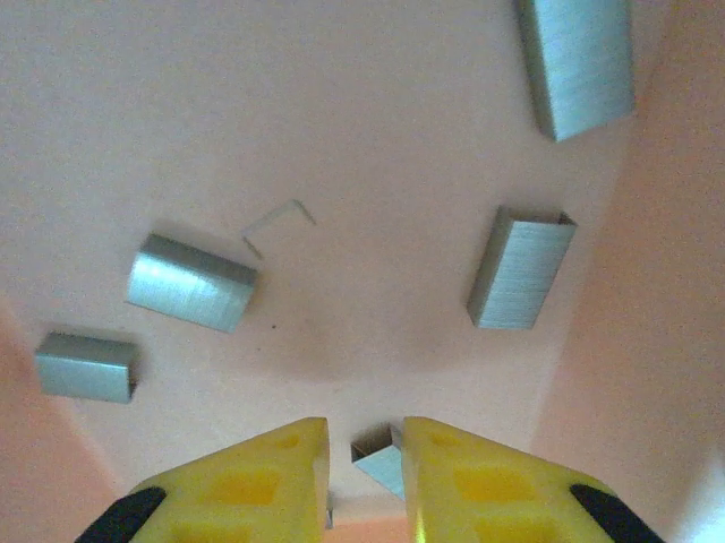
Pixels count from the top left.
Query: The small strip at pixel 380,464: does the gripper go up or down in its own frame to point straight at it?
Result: The gripper should go down.
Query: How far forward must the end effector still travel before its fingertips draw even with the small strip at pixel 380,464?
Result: About 1.5 cm, forward only.
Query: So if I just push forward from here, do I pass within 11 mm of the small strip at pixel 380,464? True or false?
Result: false
